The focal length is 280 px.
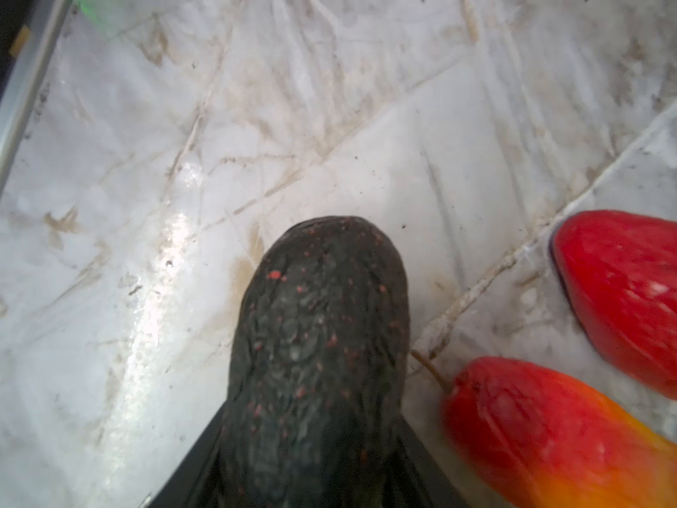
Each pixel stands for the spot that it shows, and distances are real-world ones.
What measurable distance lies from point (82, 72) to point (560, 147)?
0.694 feet

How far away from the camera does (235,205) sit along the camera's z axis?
0.111m

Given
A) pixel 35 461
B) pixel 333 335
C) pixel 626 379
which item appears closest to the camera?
pixel 333 335

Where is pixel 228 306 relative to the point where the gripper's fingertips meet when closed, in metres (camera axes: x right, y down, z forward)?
(-0.031, -0.030, 0.012)

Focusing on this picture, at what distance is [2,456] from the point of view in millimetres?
86

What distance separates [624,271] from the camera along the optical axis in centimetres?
11.0

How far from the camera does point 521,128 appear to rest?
0.141m

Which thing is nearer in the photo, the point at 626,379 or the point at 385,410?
the point at 385,410

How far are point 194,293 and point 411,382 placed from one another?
0.297 feet

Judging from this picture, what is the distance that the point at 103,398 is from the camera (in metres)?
0.094

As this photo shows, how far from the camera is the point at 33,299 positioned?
93 mm

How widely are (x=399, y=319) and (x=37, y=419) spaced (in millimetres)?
127

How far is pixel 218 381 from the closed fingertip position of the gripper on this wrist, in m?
0.034

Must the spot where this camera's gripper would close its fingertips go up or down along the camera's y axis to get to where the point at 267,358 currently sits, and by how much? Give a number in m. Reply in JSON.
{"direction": "up", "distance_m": 0.027}

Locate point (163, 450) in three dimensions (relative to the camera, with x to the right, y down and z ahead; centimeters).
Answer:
(-6.3, 6.6, 9.6)

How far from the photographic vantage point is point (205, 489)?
0.062 meters

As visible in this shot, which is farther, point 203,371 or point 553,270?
point 553,270

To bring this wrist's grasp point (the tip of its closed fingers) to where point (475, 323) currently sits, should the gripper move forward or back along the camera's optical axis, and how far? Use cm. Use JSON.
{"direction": "forward", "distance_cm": 3.1}

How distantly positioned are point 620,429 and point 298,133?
0.137 metres

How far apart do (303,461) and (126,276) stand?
90 mm

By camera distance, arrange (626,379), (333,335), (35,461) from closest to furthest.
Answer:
(333,335)
(35,461)
(626,379)

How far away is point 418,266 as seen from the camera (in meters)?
0.123

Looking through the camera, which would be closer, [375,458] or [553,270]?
[375,458]

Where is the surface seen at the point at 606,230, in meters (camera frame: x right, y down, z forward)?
(0.099, -0.009, 0.119)

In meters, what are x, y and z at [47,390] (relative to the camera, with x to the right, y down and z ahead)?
(-0.103, 0.045, 0.091)

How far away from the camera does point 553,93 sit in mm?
147
